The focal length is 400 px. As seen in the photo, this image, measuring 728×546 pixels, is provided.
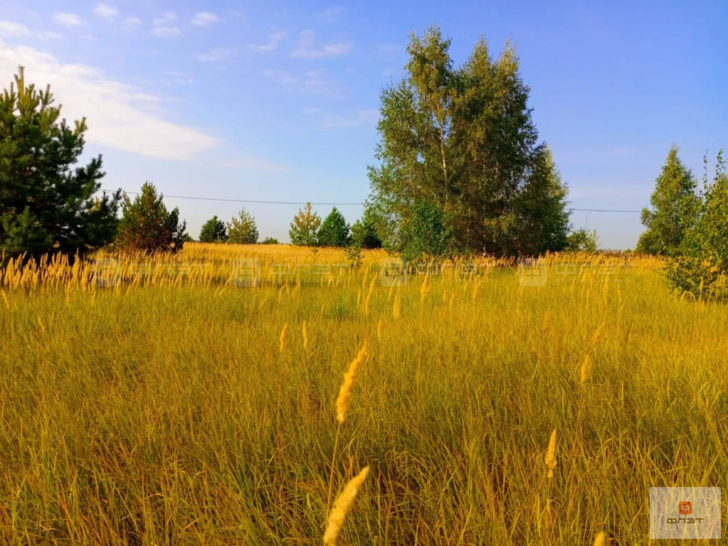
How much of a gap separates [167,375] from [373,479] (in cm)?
169

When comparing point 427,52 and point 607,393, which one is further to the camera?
point 427,52

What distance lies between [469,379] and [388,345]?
0.81 m

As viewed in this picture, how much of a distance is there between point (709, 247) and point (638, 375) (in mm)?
5586

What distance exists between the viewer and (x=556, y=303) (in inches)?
212

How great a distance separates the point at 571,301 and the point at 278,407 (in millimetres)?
4749

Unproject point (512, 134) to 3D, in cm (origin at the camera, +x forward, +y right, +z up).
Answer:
(2086, 780, 729)

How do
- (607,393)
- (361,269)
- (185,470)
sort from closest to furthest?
(185,470) → (607,393) → (361,269)

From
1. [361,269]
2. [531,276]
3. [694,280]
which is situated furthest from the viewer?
[361,269]

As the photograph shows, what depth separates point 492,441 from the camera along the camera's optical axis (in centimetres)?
178

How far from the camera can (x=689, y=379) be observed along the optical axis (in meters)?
2.38

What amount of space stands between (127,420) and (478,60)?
24615 mm

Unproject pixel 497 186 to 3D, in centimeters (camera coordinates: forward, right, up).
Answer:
(2111, 709, 461)

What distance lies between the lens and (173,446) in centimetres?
178

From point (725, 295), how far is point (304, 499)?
24.2ft

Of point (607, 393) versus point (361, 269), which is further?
point (361, 269)

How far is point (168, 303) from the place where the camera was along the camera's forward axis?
16.8 feet

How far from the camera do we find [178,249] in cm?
1753

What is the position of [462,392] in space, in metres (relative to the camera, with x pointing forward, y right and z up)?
(2.12, 0.52, -0.64)

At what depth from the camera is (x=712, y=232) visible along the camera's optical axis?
6363 mm

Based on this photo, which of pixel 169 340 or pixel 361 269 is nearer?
pixel 169 340

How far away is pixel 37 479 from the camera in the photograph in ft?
5.22

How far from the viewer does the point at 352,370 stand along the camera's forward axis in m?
0.85
